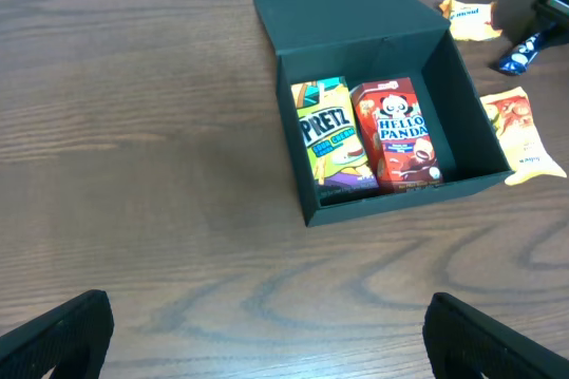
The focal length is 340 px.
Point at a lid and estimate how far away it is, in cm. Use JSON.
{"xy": [306, 23], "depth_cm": 40.8}
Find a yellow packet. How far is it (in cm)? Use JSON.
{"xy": [506, 105], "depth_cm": 41.5}
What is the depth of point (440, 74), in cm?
41.1
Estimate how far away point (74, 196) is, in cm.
40.9
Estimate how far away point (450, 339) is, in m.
0.083
